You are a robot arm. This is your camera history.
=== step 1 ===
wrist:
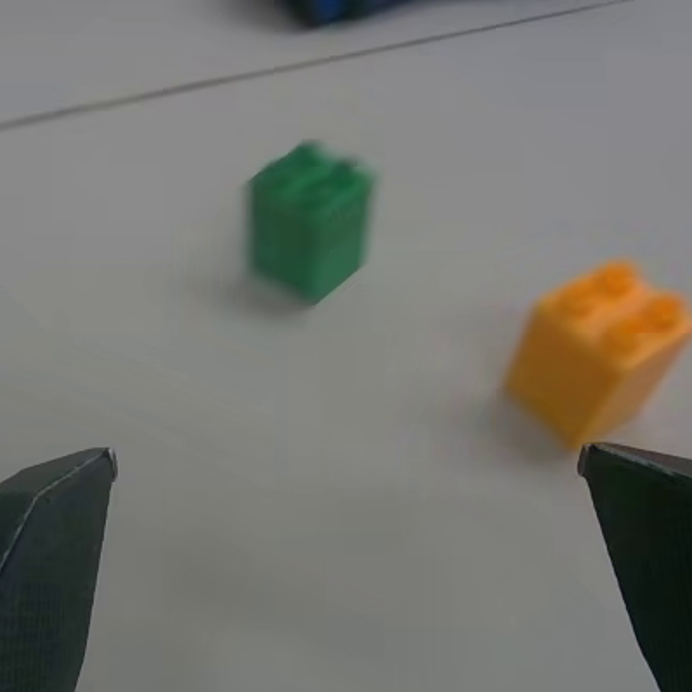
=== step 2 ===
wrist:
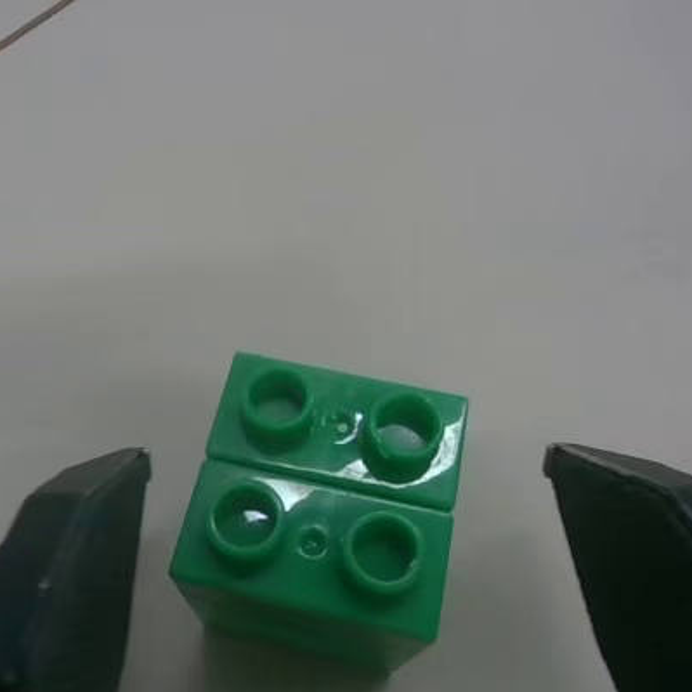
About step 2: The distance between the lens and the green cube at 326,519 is nine centimetres.
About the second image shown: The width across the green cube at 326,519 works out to three centimetres.
